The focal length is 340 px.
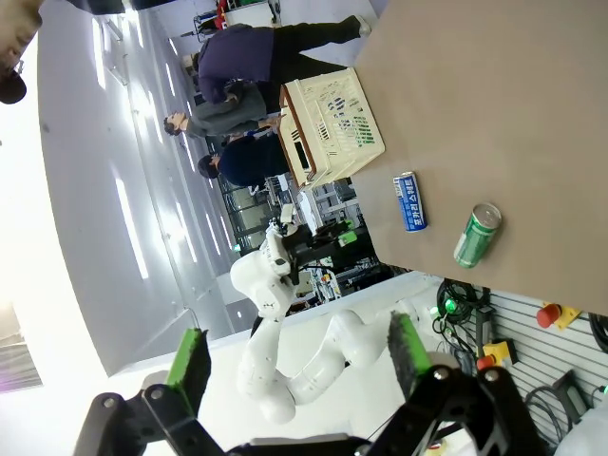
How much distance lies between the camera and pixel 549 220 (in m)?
0.39

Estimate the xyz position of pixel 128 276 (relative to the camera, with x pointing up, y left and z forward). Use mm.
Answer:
(-369, 1565, 2756)

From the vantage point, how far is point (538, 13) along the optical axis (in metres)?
0.27

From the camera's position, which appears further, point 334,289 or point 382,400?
point 334,289

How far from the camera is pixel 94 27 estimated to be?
9.569 feet

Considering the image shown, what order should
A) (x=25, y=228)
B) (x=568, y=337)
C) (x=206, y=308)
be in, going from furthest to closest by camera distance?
(x=206, y=308) > (x=25, y=228) > (x=568, y=337)

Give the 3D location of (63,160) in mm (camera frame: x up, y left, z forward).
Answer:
(568, 1816, 2077)

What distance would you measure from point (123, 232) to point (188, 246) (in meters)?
1.86

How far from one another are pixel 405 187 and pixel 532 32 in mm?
483

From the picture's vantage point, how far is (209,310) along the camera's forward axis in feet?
15.93

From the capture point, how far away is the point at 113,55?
3437 millimetres

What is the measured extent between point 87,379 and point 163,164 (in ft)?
11.28

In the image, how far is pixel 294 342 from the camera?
1968 millimetres

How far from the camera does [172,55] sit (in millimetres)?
5844

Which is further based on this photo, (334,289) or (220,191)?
(220,191)

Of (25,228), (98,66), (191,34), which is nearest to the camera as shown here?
(25,228)

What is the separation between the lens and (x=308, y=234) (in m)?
0.82

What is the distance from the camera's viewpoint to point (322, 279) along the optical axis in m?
3.52

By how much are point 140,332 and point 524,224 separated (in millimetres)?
2905

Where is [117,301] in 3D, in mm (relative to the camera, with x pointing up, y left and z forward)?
(-529, 1496, 2418)

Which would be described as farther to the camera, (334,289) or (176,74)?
(176,74)

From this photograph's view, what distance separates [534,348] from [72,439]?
2.92 metres

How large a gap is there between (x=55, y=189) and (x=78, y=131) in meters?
0.77
